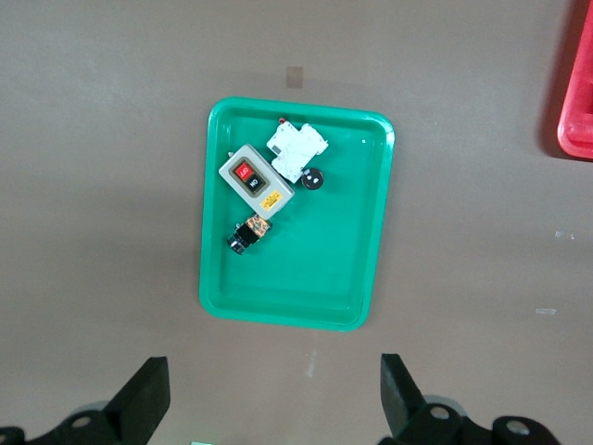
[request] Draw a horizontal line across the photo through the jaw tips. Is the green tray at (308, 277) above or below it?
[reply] above
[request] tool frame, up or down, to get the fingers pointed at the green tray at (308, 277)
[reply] down
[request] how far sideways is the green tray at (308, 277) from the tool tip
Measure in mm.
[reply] 23 millimetres to the right
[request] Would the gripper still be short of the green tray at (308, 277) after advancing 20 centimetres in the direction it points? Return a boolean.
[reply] true
